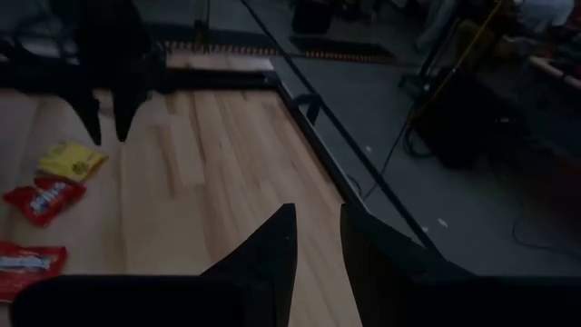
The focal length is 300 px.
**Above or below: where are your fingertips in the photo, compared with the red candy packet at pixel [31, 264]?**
above

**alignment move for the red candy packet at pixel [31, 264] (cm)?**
left by 33.2cm, then down by 18.5cm

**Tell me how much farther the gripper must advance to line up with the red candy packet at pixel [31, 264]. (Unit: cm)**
about 19.7cm

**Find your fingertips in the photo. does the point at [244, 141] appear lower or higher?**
higher

